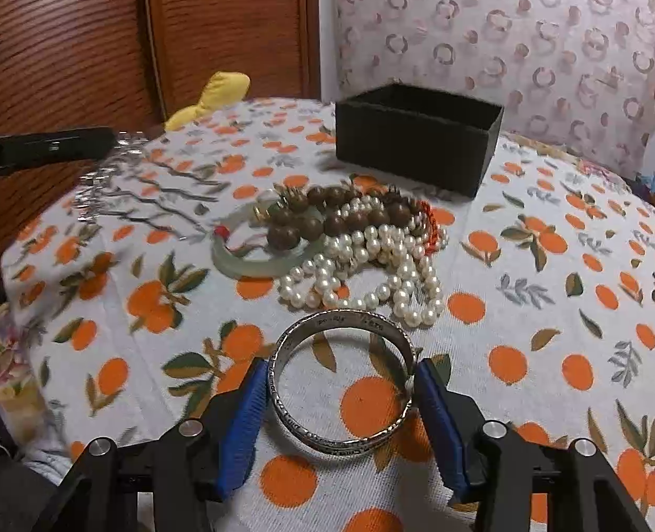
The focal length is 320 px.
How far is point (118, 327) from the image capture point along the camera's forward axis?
0.154 meters

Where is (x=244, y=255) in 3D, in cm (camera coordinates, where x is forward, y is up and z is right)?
(19.3, 0.7, -5.0)

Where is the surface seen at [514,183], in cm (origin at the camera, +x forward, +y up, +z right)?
(25.7, 7.9, 17.1)

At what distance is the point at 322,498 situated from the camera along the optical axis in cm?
9.4

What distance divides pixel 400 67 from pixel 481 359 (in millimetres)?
2245

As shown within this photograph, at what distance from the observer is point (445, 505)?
8.7 centimetres

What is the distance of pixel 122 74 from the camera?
636 millimetres

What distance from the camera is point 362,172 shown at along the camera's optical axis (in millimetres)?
266

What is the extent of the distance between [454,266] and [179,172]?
0.268 m

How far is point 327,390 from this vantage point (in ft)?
0.418

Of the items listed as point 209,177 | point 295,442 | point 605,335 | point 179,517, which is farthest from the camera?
point 209,177

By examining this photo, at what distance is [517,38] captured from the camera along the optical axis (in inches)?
52.01

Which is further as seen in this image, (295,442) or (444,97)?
(444,97)

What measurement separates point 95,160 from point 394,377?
7.80 inches

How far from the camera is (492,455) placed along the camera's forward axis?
6.3 centimetres

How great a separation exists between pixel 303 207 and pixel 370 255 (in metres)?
0.056

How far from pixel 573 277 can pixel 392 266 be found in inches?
4.90

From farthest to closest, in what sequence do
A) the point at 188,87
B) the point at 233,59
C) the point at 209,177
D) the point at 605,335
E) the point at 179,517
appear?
the point at 233,59, the point at 188,87, the point at 209,177, the point at 605,335, the point at 179,517

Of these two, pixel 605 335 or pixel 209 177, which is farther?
pixel 209 177

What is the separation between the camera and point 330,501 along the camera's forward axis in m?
0.093

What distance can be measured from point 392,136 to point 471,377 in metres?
0.188

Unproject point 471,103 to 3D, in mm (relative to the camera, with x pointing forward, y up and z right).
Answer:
(286, 174, 148)

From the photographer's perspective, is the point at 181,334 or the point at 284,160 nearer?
the point at 181,334
